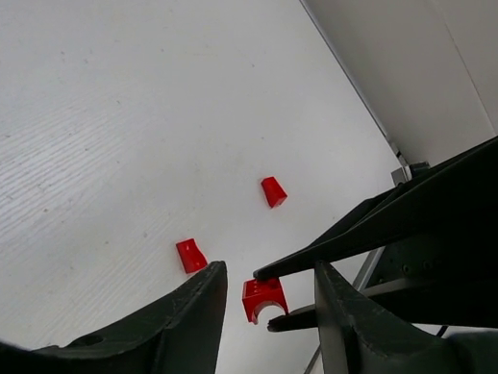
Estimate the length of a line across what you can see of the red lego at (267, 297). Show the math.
Physical size: about 1.6 cm
Edges: (243, 304), (283, 293)
Size in pixels = sqrt((283 - 243)^2 + (304 - 293)^2) = 41 px
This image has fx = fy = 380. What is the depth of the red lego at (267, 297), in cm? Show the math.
Depth = focal length * physical size / size in pixels = 380 * 1.6 / 41 = 14.8 cm
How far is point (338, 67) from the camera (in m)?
0.612
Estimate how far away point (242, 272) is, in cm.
41.0
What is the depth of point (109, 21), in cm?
36.7
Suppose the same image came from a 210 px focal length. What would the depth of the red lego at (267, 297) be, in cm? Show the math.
Depth = focal length * physical size / size in pixels = 210 * 1.6 / 41 = 8.2 cm
